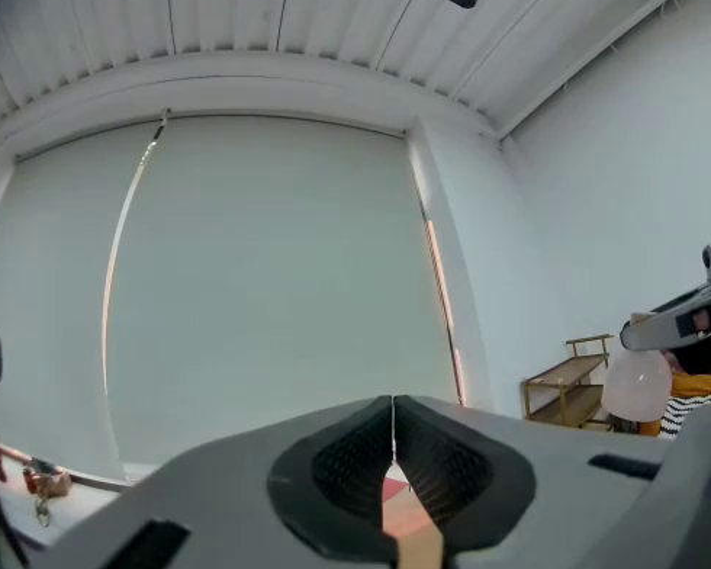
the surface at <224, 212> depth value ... 1.016 meters
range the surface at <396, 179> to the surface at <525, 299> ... 1.189 meters
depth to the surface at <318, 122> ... 1.364 meters
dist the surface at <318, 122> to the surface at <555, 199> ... 1.968 meters
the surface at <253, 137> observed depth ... 1.187 meters
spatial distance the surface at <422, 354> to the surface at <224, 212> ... 1.254 meters
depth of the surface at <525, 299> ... 1.164 meters
